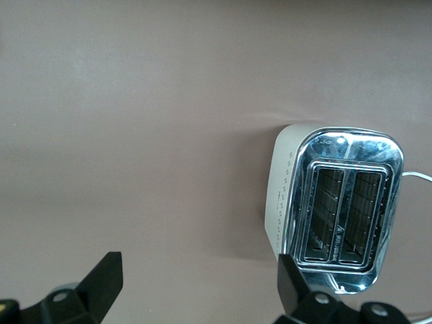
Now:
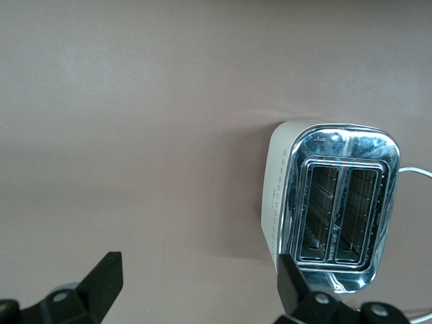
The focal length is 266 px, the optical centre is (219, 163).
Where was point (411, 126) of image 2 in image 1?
[413, 131]
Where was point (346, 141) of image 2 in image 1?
[351, 144]
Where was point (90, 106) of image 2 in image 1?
[99, 106]
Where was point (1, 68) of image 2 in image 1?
[12, 67]
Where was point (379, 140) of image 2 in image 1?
[383, 144]
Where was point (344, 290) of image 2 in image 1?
[345, 291]
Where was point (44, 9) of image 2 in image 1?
[57, 11]
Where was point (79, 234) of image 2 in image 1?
[84, 232]
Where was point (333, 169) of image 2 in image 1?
[338, 172]
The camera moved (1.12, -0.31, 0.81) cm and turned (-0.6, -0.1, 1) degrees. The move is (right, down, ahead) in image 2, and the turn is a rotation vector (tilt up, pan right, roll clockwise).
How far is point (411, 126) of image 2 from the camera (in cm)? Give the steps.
In image 1: (413, 131)
Lens distortion: small
Corrected for the turn = (413, 131) rotated by (0.6, 0.1, -1) degrees = (413, 125)
Parallax in x = 413 - 411 = 2 px, too small to triangulate
Depth by eye ≈ 52.0 cm
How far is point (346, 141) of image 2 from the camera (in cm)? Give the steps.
In image 1: (351, 144)
Lens distortion: small
Corrected for the turn = (351, 144) rotated by (0.6, 0.1, -1) degrees = (351, 139)
Parallax in x = 351 - 346 = 5 px, too small to triangulate
Depth by eye ≈ 34.5 cm
